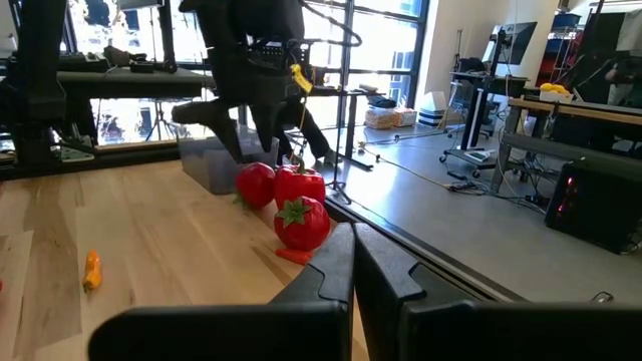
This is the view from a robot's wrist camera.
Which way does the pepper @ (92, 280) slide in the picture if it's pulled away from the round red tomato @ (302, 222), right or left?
left
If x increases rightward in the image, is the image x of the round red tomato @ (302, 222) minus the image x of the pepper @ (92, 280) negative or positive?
positive
